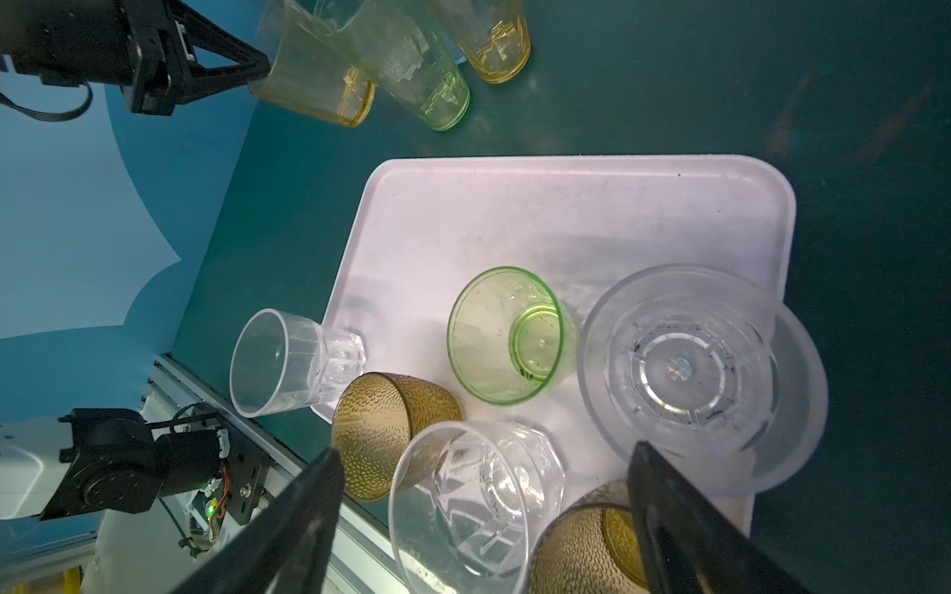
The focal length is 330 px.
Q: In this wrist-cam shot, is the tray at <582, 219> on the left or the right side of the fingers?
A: right
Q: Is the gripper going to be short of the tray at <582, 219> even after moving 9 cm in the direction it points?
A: yes
